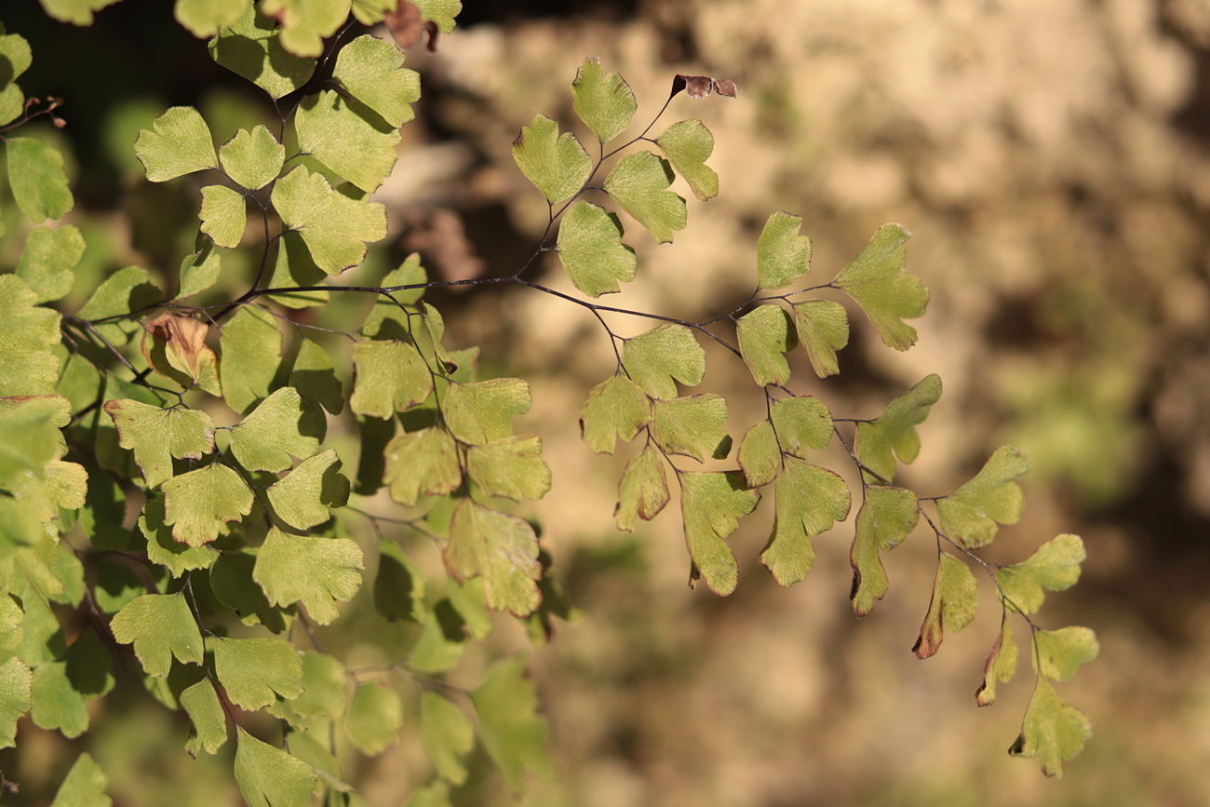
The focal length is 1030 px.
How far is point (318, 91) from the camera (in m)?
0.094
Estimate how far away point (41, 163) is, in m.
0.095
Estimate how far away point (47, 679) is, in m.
0.097
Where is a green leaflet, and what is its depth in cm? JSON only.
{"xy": [513, 723], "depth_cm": 12.1}
